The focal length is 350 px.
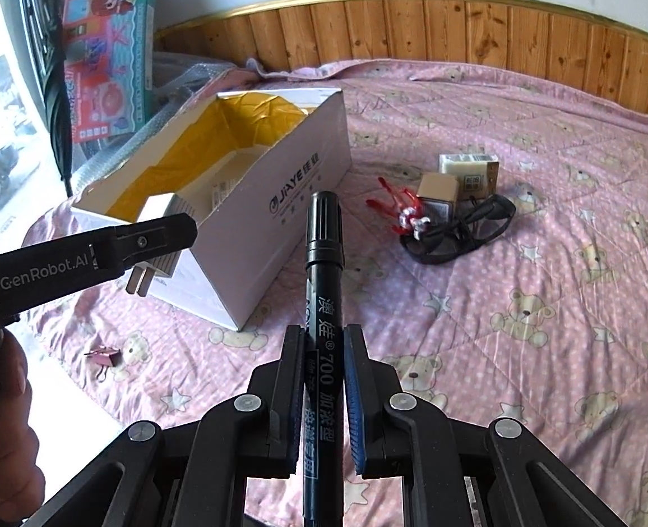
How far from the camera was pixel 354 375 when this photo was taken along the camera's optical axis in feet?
0.311

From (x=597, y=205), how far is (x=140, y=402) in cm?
60.1

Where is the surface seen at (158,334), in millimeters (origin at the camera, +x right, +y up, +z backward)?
(-178, -78, -337)

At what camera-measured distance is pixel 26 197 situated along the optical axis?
8.761 ft

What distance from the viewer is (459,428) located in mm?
75

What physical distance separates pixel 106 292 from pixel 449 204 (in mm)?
440

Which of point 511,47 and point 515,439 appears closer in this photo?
point 515,439

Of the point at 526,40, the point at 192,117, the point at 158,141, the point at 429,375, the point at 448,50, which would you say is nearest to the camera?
the point at 429,375

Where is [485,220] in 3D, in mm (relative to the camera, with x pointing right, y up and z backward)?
(186, 47, -364)

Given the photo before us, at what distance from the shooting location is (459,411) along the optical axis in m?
0.242

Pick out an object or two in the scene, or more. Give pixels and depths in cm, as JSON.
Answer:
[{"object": "black marker", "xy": [322, 351], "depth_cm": 11.4}]

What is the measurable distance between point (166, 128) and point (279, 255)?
26.6cm

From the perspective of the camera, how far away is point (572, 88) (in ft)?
1.751

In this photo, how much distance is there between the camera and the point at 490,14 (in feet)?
1.696

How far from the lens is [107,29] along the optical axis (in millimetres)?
635

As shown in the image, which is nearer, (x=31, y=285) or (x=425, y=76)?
(x=31, y=285)

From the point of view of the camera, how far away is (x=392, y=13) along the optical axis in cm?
60.8

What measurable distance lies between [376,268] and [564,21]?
26.19 inches
